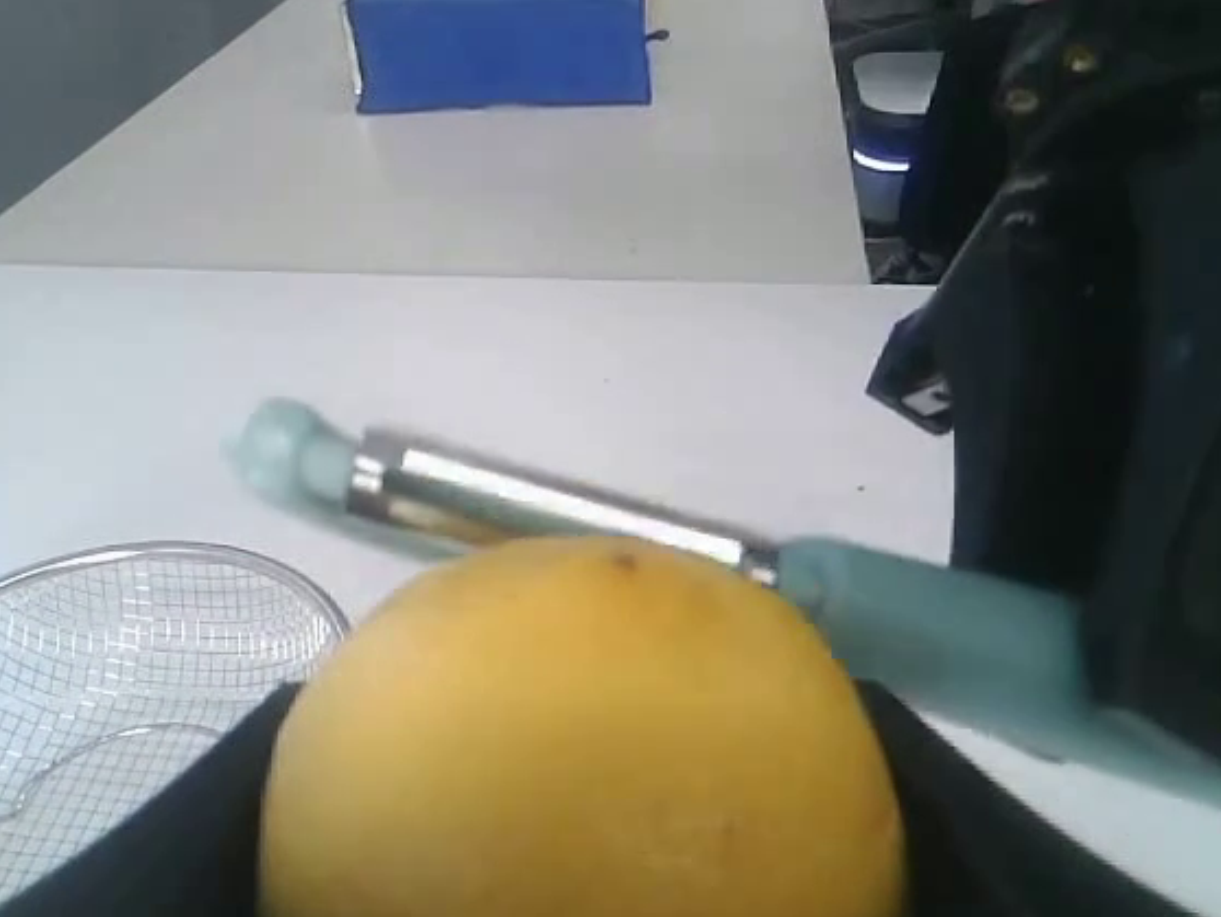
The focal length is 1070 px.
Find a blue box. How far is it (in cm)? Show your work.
Location: (429, 49)
Edge pixels: (355, 53), (646, 53)
Apparent size = 646 - 355 = 291 px
True size ≈ 28.6 cm
Depth = focal length × true size / apparent size = 1070 × 28.6 / 291 = 105.2 cm
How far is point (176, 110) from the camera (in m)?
1.139
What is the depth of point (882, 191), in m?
2.303
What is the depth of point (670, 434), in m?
0.589
